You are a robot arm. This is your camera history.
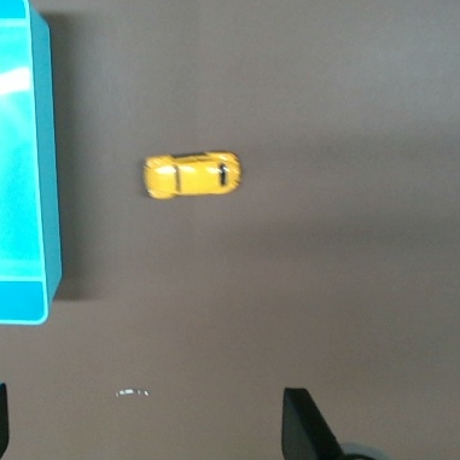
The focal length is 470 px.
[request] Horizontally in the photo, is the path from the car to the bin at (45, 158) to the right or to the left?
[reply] left
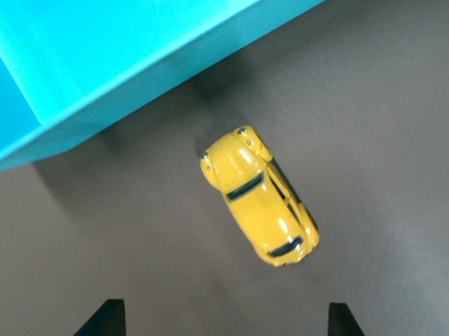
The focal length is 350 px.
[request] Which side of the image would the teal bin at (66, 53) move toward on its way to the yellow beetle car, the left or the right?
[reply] right
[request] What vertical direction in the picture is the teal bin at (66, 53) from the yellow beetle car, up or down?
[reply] up
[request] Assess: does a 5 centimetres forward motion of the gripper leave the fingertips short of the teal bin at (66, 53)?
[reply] yes
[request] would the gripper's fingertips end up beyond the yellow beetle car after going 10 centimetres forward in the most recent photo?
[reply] yes
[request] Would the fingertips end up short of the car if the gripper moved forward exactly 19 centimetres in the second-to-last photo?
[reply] yes
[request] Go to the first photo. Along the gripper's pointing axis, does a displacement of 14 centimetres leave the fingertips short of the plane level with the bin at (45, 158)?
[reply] yes
